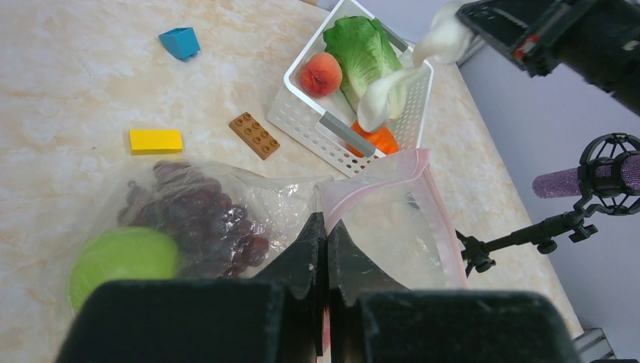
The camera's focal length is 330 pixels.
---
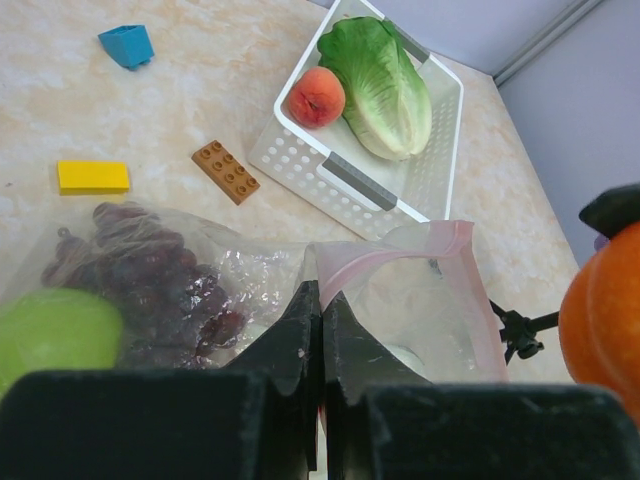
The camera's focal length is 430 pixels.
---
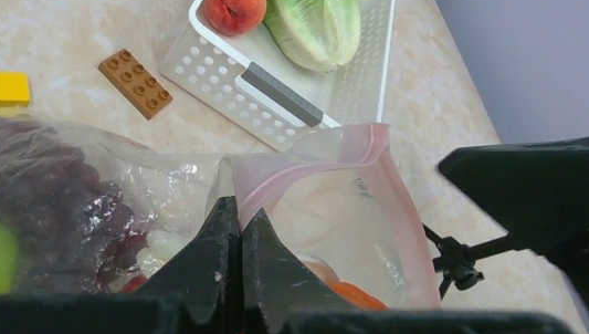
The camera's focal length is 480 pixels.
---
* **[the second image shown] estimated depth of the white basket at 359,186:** 15.9 in
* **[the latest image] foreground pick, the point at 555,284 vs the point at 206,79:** The point at 206,79
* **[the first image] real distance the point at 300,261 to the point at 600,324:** 33.5 in
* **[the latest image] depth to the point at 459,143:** 28.8 in
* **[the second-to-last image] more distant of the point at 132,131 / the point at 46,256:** The point at 132,131
